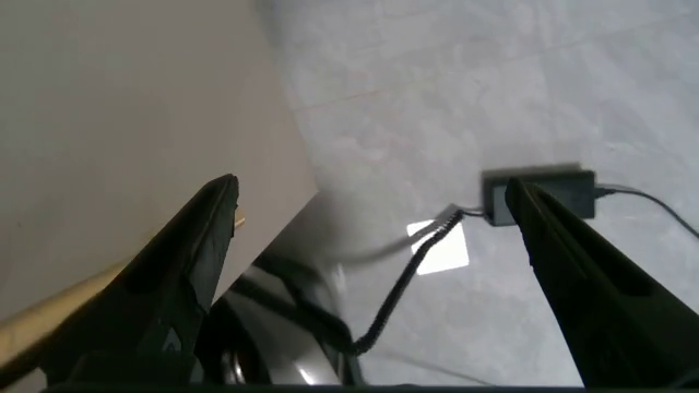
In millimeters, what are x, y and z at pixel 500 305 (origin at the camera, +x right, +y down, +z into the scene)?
(339, 241, 789)

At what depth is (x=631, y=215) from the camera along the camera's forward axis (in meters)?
0.742

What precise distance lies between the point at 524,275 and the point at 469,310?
0.467 ft

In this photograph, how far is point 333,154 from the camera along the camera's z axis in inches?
29.96

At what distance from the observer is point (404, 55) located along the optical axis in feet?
2.344

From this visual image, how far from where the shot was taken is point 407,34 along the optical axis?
0.708 m

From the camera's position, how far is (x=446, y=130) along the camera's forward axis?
0.736m

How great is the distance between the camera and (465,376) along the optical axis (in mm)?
842

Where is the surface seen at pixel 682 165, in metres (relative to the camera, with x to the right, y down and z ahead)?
(0.684, -0.065, 0.724)

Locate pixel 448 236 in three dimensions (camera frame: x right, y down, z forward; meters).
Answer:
(0.214, 0.084, 0.760)

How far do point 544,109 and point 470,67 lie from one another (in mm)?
175

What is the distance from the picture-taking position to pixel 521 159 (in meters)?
0.737

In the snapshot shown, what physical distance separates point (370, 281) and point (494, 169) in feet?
1.201

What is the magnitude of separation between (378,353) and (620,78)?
0.775 meters

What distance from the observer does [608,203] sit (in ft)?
2.420

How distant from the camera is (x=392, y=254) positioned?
2.650 ft

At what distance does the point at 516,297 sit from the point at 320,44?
68.3 cm

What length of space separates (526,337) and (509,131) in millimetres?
470
